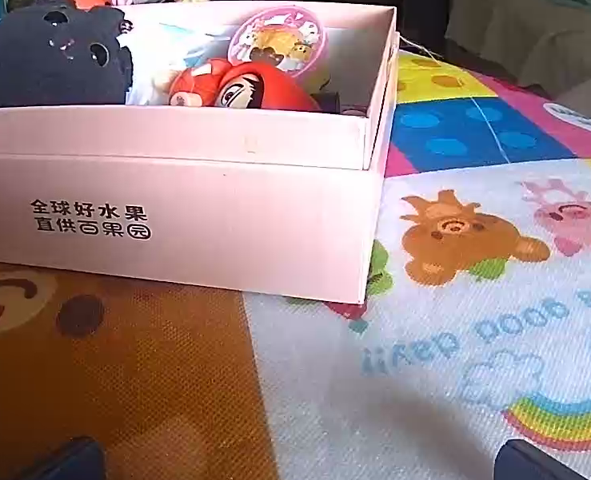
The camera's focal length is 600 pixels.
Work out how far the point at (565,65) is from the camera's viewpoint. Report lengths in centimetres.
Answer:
101.8 cm
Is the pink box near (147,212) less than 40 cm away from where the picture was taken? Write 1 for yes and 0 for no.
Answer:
1
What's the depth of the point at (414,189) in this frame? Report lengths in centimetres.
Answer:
27.2 cm
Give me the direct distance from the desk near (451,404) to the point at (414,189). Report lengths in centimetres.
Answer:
13.0 cm
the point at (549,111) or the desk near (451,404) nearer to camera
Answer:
the desk near (451,404)
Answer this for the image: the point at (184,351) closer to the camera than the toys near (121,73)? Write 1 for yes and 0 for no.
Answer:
1
